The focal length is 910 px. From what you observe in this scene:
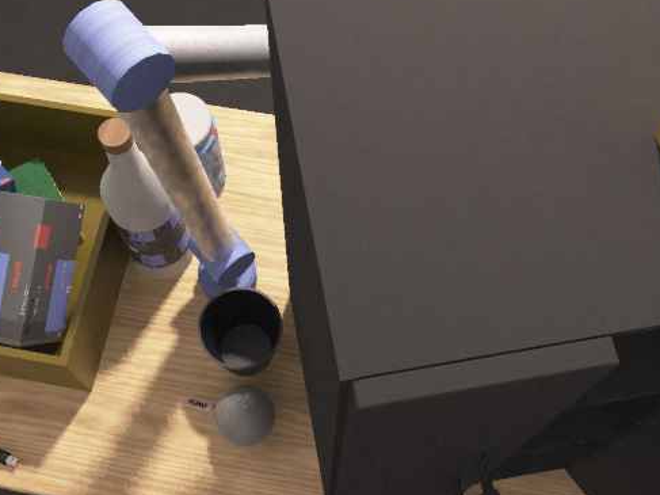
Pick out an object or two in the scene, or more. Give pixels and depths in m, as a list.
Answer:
- bottle (141, 206): 0.916 m
- ball (244, 415): 0.976 m
- box (29, 270): 0.971 m

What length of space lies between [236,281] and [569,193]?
633mm

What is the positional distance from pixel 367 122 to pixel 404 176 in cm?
3.7

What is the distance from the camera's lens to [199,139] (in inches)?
39.31

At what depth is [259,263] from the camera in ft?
3.636

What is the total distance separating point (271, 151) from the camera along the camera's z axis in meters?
1.164

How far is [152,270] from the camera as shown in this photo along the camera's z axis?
1.071 meters

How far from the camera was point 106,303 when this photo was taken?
104.4 cm

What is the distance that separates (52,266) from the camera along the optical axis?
1.007 meters

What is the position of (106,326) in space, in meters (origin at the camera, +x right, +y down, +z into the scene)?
(-0.260, 0.091, 1.061)

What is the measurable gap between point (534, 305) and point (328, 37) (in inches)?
7.35

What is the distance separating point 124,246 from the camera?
107.6 centimetres

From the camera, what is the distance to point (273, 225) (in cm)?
112.7

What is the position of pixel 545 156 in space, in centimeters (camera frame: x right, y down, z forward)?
(11.4, -4.8, 48.3)
